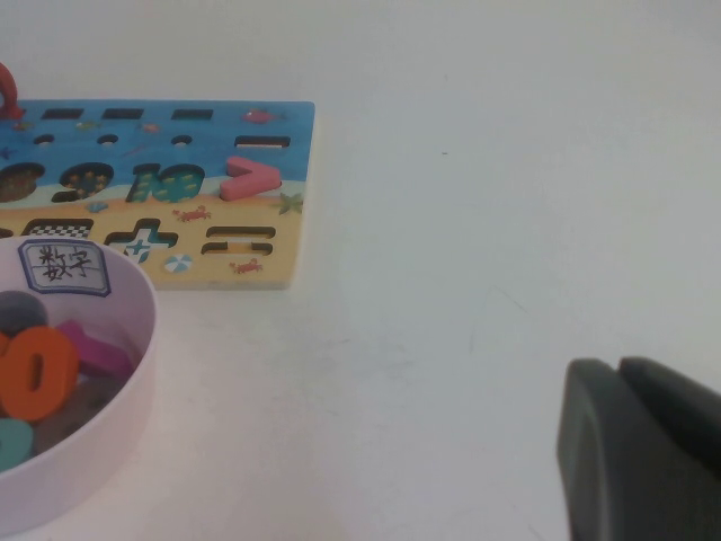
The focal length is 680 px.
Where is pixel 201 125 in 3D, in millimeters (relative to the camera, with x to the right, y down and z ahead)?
(-99, -100, 448)

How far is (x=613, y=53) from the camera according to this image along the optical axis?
0.508 m

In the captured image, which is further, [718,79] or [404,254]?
[718,79]

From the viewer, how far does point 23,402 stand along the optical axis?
0.267 metres

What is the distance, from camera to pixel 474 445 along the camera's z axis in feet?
0.853

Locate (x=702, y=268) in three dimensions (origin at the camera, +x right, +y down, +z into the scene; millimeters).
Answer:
(168, -5, 330)

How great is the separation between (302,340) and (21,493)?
12.7cm

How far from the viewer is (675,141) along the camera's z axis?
0.419 metres

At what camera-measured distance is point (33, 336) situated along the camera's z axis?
0.286m

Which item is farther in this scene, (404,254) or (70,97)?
(70,97)

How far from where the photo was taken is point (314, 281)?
0.339 metres

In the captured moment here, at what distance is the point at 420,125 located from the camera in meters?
0.449

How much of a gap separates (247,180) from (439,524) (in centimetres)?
22.8

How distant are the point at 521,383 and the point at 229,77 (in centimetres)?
33.5

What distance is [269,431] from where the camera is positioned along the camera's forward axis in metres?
0.273

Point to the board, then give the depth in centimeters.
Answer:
(295, 125), 44.6 centimeters

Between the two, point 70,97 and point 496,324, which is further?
point 70,97

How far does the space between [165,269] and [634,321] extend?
22.6 cm
